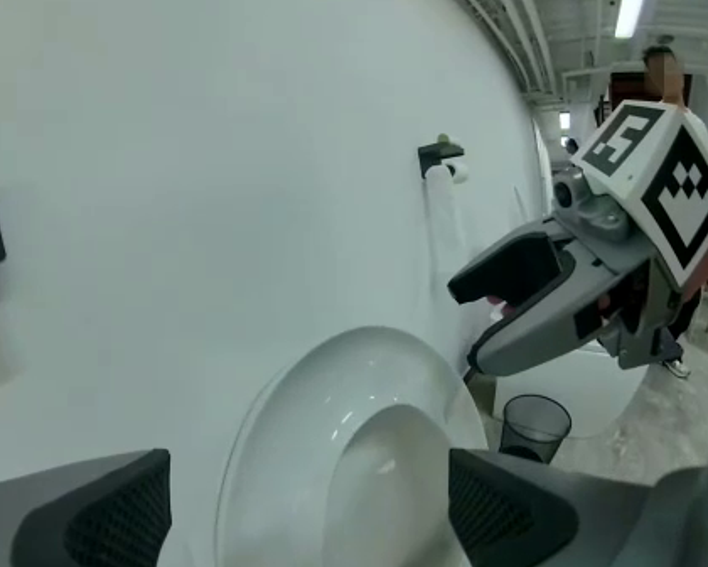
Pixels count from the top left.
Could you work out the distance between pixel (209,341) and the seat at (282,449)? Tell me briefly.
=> The Euclidean distance from pixel (209,341) to the seat at (282,449) measures 0.276 meters.
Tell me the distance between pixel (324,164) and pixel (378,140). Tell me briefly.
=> The distance from pixel (324,164) to pixel (378,140) is 0.220 meters.
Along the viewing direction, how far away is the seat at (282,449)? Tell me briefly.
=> The seat at (282,449) sits 0.141 meters from the camera.
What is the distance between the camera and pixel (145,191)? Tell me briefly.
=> The distance between the lens and pixel (145,191) is 0.281 meters.
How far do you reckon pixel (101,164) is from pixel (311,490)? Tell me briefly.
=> The estimated distance from pixel (311,490) to pixel (101,164) is 0.445 meters.
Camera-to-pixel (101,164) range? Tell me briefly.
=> Along the camera's viewing axis, pixel (101,164) is 0.234 meters out.
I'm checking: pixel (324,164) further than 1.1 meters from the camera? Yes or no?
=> No.
